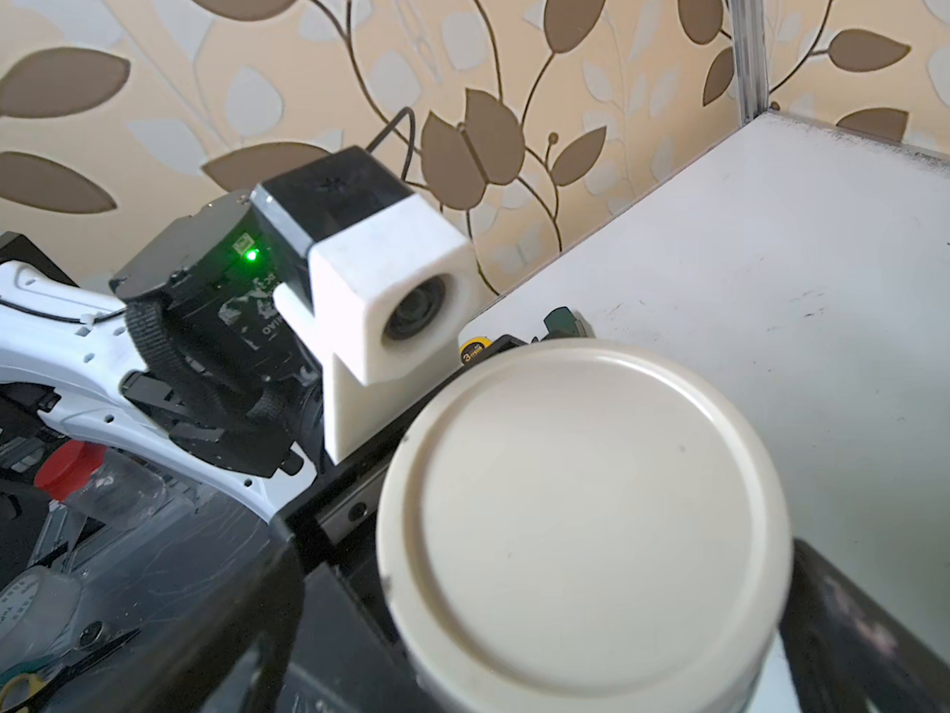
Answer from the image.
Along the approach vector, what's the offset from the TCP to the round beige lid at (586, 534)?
Estimated 0.8 centimetres.
